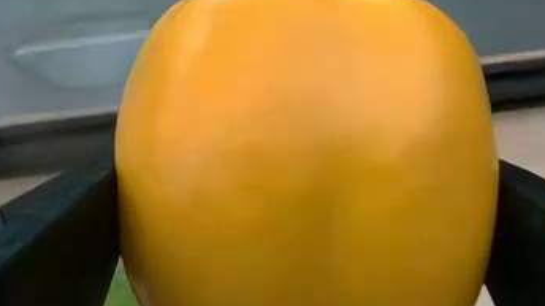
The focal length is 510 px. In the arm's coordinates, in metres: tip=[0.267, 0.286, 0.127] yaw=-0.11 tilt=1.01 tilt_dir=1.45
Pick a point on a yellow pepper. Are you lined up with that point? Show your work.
Yellow pepper: at (304, 165)
Spot straight below the gripper: (289, 182)
Offset right in the picture ≈ -0.002 m
Offset up in the picture ≈ -0.013 m (measured parallel to the ground, though from here the point appears above the landing spot)
Picture right, in the arm's axes = (cos(yaw), sin(yaw)) = (cos(-0.11), sin(-0.11)) = (0.994, -0.110)
Picture up, in the arm's axes = (-sin(yaw), cos(yaw)) = (0.110, 0.994)
Move = offset right × picture right + offset up × picture up = -0.002 × (0.994, -0.110) + (-0.013) × (0.110, 0.994) = (-0.003, -0.013) m
Target = tip + move = (0.267, 0.286) + (-0.003, -0.013) = (0.264, 0.273) m
Length of the move = √((-0.003)² + (-0.013)²) = 0.013 m
Lined up (within 0.02 m)? 0.013 < 0.02, so yes
